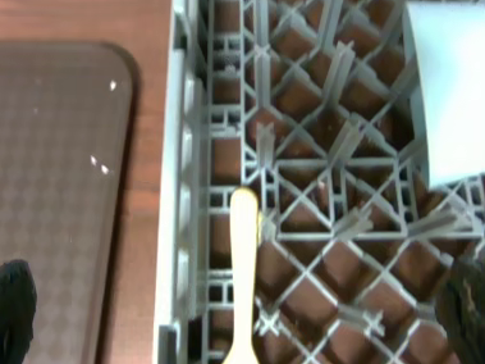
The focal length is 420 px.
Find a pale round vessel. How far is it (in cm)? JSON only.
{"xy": [462, 87], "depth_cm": 21.5}
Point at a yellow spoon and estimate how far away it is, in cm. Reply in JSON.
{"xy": [245, 260], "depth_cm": 28.8}
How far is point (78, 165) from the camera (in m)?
0.347
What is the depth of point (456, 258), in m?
0.294
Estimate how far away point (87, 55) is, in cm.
37.6
